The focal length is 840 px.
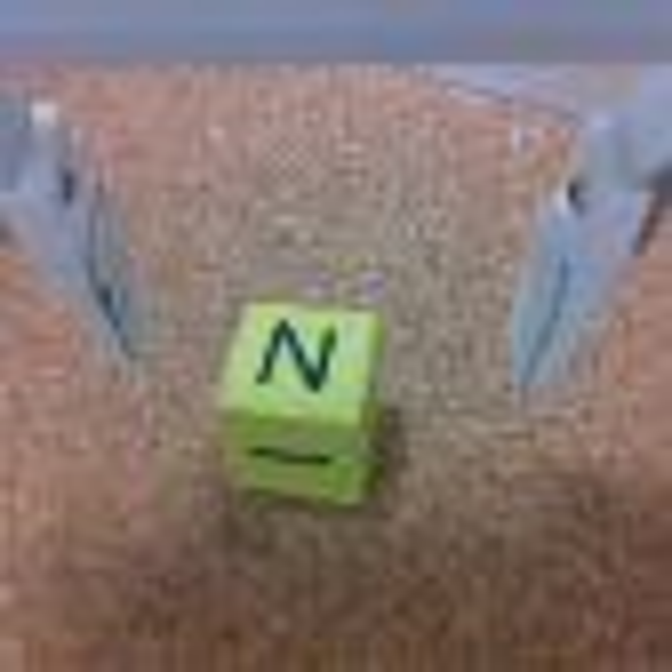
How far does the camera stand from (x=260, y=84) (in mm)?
350

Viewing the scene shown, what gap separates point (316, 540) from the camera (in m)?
0.206

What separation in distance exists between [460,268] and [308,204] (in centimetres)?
6.1

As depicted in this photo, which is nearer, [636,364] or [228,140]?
[636,364]

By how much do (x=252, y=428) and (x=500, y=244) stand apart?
121 mm

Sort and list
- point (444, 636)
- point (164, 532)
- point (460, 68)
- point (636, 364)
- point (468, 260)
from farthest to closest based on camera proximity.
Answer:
point (460, 68), point (468, 260), point (636, 364), point (164, 532), point (444, 636)

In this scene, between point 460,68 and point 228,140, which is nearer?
point 228,140

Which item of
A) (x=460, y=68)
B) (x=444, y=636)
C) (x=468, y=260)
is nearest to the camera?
(x=444, y=636)

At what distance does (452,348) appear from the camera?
0.812 ft

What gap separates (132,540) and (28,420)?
0.052 m

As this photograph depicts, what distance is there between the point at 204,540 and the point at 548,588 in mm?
82

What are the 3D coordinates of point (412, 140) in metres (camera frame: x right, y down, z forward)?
(0.026, -0.075, 0.320)

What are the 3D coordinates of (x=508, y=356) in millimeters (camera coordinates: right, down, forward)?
(47, 5, 245)

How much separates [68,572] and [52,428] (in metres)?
0.045

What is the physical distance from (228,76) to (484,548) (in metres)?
0.237

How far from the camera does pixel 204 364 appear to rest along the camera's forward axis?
0.808 ft

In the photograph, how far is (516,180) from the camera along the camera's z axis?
0.988 feet

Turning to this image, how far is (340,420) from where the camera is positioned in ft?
0.622

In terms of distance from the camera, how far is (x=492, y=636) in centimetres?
18.8

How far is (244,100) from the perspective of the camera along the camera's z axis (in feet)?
1.125

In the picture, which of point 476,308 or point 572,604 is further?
point 476,308

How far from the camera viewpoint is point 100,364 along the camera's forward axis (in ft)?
0.812

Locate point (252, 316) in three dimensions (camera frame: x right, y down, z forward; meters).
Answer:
(-0.023, -0.005, 0.212)
